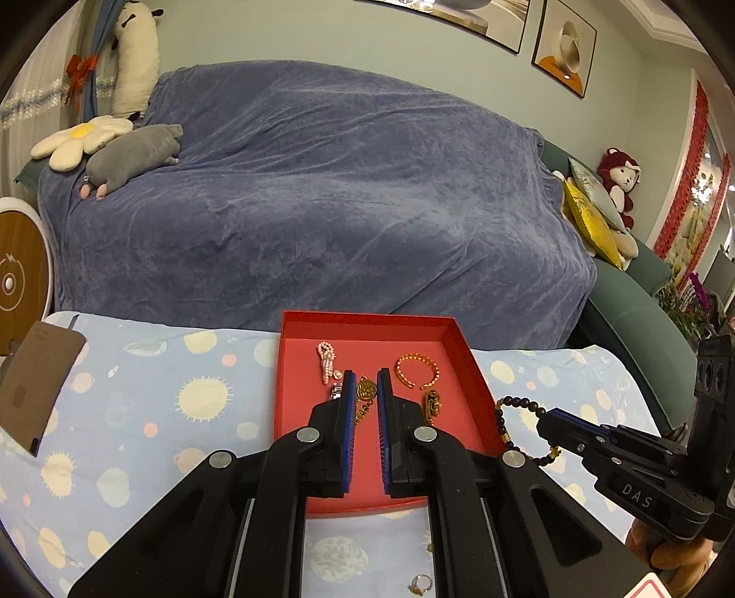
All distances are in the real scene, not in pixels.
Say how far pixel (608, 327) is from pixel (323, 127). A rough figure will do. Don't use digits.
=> one hundred thirty-six centimetres
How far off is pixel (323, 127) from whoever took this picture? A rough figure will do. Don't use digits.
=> ninety centimetres
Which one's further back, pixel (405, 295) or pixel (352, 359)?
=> pixel (405, 295)
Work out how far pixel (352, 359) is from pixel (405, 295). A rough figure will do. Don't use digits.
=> forty-eight centimetres
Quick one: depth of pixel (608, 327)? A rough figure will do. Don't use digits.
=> eighty-three centimetres
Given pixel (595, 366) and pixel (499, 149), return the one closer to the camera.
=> pixel (595, 366)
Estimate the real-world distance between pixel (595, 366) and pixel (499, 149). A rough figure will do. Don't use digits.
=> one hundred thirteen centimetres
